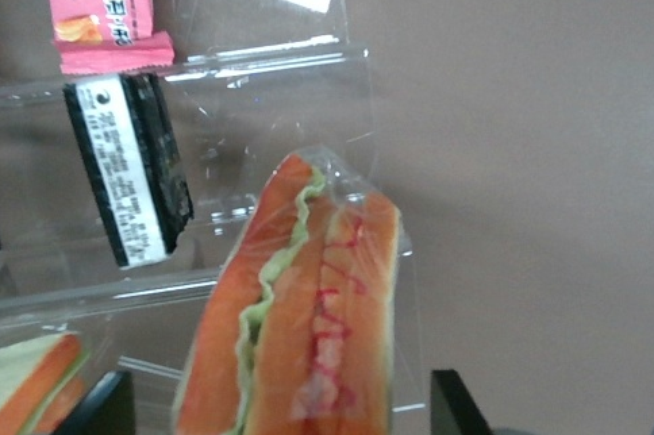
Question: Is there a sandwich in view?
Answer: Yes.

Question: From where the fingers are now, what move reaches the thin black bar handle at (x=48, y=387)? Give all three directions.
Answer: The camera can't see the thin black bar handle from here.

